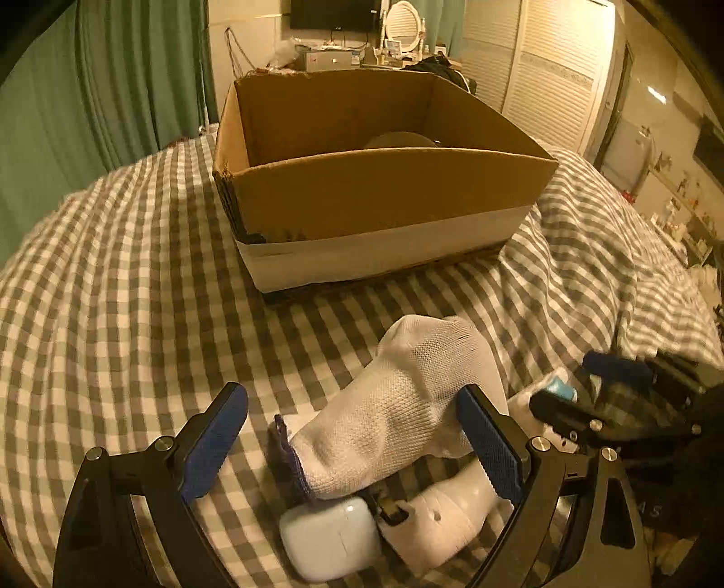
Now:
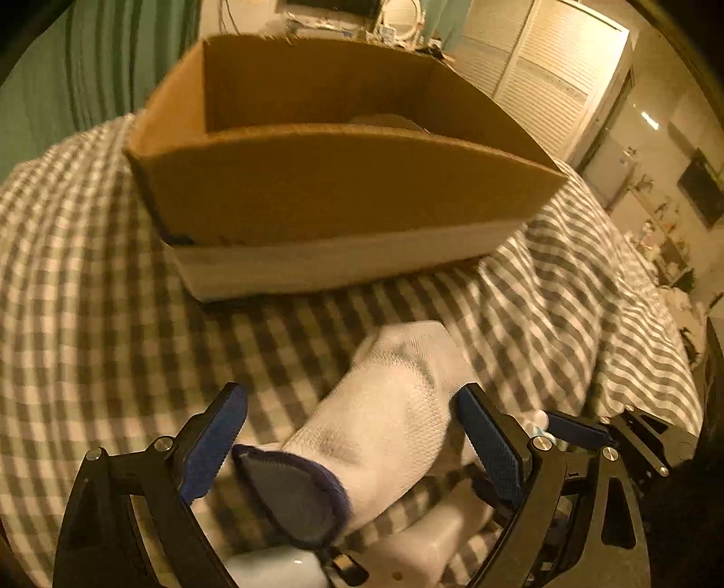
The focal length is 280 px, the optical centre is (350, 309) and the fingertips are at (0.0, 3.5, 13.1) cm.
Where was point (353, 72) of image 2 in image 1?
[364, 95]
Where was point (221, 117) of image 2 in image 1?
[259, 144]
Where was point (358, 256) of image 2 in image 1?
[390, 246]
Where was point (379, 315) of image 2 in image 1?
[414, 298]
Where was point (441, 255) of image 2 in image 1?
[463, 244]
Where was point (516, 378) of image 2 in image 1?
[537, 347]
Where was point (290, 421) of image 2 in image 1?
[339, 389]
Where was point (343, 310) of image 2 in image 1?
[382, 296]
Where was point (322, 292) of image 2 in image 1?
[364, 281]
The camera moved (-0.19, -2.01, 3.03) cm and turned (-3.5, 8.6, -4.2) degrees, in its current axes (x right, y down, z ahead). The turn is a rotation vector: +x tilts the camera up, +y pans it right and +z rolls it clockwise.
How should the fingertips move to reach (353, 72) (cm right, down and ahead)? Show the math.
Same point in image 1: (364, 95)
Lens distortion: too large to triangulate
Depth by eye: about 17.9 cm
Right of the camera: about 0.2 cm
Down from the camera: about -20.7 cm
Offset = (right, down, depth) - fingertips = (0.2, -20.7, 17.9) - (0.0, 3.5, 13.1) = (0.2, -24.2, 4.8) cm
Is that point where the fingertips would close? no
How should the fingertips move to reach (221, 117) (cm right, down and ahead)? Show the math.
Same point in image 1: (259, 144)
Lens distortion: too large to triangulate
Depth by eye: about 17.7 cm
Right of the camera: about -11.0 cm
Down from the camera: about -16.3 cm
Offset = (right, down, depth) - fingertips = (-11.0, -16.3, 17.7) - (0.0, 3.5, 13.1) = (-11.0, -19.8, 4.6) cm
Is that point where the fingertips would close? no
